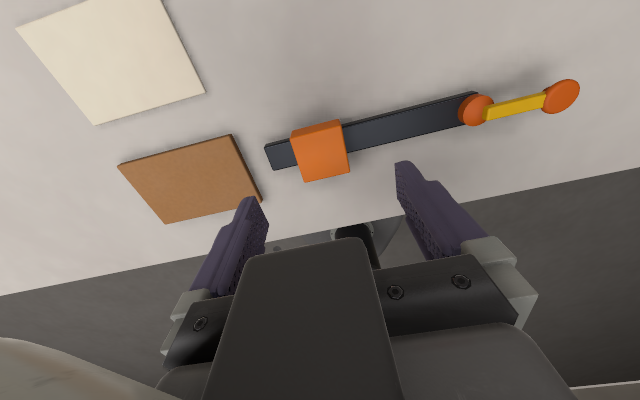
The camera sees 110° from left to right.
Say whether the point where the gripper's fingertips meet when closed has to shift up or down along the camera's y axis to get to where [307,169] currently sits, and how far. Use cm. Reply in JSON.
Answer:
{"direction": "up", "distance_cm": 2.8}

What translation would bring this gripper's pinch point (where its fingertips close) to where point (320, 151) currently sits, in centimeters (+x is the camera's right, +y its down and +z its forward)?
(-0.4, -4.4, 6.0)

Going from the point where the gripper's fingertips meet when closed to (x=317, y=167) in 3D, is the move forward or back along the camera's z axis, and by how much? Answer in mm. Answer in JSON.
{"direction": "forward", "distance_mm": 69}

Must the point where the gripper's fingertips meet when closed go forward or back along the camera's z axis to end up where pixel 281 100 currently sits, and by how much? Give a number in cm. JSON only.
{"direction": "forward", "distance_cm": 7.0}

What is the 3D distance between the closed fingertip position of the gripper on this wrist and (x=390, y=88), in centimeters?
14.2

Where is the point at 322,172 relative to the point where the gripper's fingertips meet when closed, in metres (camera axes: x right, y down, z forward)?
(-0.002, -0.025, 0.073)

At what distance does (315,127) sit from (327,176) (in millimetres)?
50

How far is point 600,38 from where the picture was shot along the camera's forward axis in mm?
204

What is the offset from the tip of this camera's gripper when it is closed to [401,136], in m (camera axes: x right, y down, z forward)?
(0.081, -0.064, 0.080)

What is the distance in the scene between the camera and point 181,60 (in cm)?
20.5

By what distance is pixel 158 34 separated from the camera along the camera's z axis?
0.19 m

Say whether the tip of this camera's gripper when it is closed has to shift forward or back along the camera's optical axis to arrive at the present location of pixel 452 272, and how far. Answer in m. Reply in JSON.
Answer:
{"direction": "back", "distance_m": 0.094}

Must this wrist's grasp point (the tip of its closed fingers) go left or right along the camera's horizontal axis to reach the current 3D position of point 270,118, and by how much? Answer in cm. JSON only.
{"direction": "left", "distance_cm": 5.7}

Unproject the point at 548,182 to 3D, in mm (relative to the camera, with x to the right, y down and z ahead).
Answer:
(292, -22, 288)

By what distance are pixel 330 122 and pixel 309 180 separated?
0.06 meters

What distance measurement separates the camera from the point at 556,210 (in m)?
1.31

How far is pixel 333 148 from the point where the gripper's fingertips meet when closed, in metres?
0.07

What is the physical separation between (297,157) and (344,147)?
47 millimetres

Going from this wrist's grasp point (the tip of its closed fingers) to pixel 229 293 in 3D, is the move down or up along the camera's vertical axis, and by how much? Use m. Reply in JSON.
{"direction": "down", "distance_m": 0.046}

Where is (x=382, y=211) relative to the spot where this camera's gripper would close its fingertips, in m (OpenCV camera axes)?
(0.081, 0.018, 0.152)
